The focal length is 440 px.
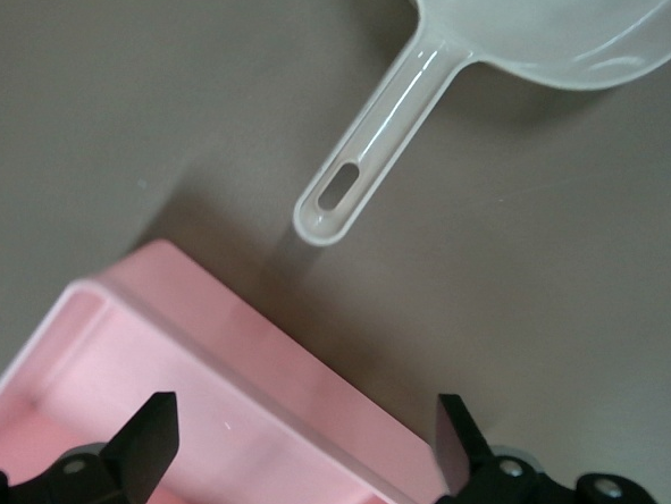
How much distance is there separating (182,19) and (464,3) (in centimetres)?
17.7

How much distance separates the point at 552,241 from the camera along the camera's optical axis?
0.324m

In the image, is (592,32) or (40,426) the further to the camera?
(40,426)

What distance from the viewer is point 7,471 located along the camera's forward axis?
13.66 inches

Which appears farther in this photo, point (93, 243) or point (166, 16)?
point (93, 243)

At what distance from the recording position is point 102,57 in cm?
28.7

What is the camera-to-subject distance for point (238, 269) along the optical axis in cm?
33.8

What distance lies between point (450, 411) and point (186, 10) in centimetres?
27.9

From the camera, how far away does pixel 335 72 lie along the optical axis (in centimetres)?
28.7

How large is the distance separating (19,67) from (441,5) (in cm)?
27.8

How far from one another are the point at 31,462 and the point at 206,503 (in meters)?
0.160

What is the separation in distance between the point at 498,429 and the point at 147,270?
320 mm

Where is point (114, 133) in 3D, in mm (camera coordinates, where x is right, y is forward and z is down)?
(-154, 305, -83)

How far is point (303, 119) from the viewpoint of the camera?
0.298 meters

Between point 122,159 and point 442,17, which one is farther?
point 122,159

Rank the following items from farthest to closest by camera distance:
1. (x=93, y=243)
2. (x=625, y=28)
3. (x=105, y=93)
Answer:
(x=93, y=243), (x=105, y=93), (x=625, y=28)

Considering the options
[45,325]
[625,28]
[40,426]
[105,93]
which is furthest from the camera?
[40,426]

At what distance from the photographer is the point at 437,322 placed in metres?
0.350

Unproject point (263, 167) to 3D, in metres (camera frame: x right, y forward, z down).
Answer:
(-0.050, 0.310, -0.060)

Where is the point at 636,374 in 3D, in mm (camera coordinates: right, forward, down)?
(250, 362, 101)

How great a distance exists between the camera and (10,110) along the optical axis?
30.1cm

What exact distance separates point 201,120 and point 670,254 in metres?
0.354

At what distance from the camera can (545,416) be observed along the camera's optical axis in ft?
1.247
